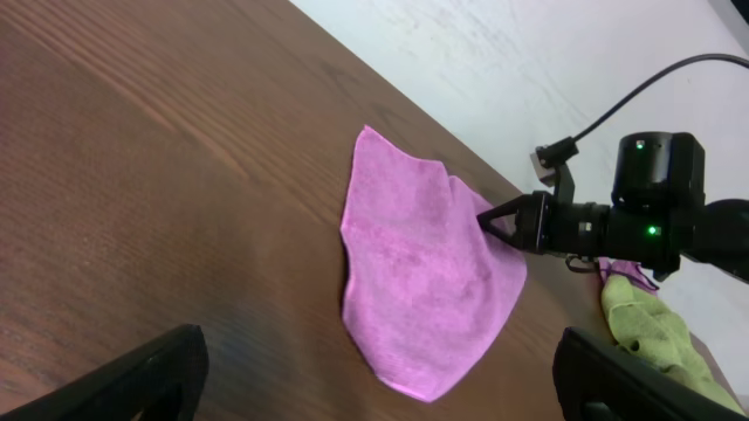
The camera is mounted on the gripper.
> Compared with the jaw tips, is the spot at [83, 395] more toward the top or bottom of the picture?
Bottom.
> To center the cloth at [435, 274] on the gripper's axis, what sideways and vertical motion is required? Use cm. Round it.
Right: 6 cm / down: 15 cm.
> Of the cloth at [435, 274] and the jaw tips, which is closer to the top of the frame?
The cloth at [435, 274].
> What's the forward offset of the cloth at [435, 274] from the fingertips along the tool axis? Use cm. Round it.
24 cm.
